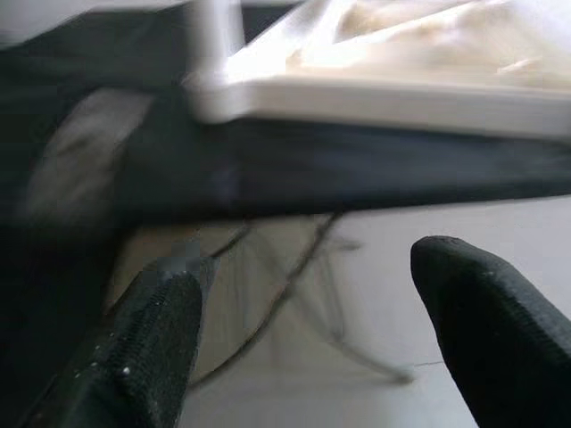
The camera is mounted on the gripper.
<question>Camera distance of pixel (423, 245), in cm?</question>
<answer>Around 9.9 cm.</answer>
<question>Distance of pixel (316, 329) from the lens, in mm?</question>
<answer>Close to 901 mm.</answer>
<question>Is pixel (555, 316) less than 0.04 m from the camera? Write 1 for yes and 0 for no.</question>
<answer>0</answer>
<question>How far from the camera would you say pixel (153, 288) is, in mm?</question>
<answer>It's roughly 72 mm from the lens.</answer>
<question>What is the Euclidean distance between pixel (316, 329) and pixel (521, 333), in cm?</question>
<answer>Best guess: 88.1 cm.</answer>
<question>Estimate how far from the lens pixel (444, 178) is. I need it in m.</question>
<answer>Close to 0.245 m.</answer>
